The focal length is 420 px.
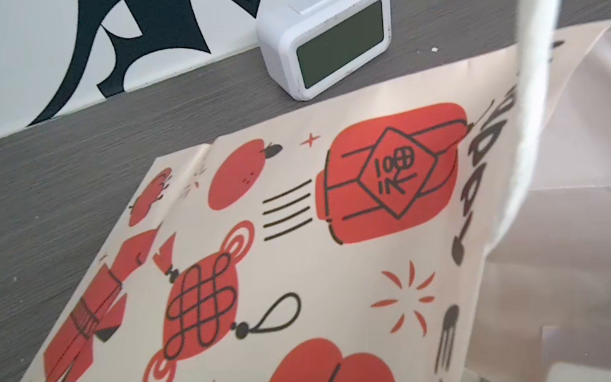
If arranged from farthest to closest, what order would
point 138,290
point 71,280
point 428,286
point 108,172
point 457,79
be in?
point 108,172 > point 71,280 > point 138,290 > point 457,79 > point 428,286

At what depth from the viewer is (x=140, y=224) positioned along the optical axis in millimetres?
281

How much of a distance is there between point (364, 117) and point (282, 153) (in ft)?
0.155

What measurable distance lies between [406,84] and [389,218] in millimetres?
60

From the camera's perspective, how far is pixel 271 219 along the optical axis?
0.187 metres

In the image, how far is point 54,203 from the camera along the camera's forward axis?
0.445 meters

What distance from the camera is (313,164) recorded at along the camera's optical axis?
186 mm

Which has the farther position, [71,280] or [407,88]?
[71,280]

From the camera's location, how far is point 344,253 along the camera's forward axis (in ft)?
0.477

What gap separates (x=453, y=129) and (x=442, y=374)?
81mm

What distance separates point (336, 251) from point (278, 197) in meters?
0.051

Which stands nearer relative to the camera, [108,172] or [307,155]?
[307,155]

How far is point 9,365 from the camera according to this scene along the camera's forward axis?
1.189 feet

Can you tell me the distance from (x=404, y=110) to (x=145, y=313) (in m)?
0.144

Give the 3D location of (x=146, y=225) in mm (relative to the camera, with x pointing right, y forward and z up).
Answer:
(-85, 274, -20)

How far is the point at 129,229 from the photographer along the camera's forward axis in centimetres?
29.0

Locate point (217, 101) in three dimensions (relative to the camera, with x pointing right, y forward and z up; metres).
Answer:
(-0.083, 0.489, 0.085)

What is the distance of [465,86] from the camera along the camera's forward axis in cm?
14.5

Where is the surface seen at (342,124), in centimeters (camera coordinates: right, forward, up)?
(1.8, 18.7, 2.7)

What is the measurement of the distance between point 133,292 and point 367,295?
0.473 feet

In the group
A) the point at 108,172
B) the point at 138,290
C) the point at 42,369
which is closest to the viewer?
the point at 138,290

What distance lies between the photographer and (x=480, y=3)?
1.699 feet

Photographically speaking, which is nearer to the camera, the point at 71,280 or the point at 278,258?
the point at 278,258
